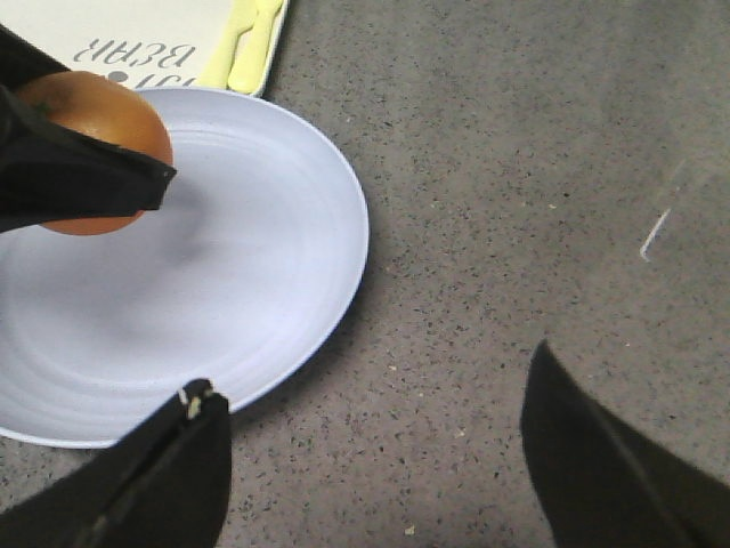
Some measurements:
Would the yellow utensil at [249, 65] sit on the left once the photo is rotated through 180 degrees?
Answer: no
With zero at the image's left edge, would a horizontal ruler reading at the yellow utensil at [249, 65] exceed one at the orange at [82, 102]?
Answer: yes
